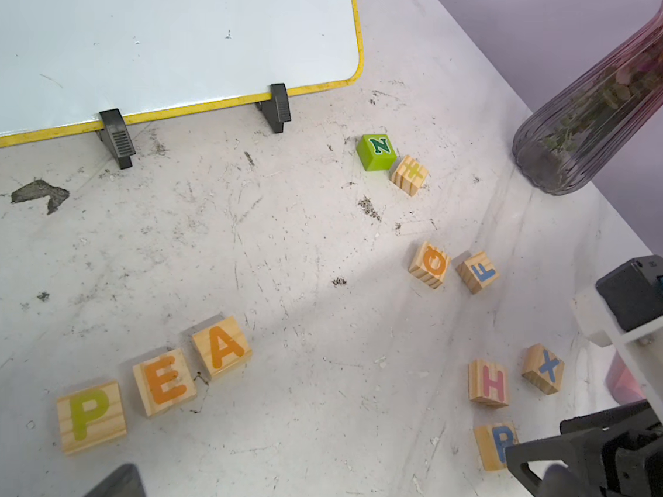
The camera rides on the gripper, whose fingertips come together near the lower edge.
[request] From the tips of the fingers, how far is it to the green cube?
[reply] 330 millimeters
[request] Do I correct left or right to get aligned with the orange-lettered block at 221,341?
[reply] Left
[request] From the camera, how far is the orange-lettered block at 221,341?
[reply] 262 millimeters
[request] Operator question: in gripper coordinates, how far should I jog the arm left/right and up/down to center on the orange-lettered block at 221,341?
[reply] Left: 83 millimeters; down: 73 millimeters
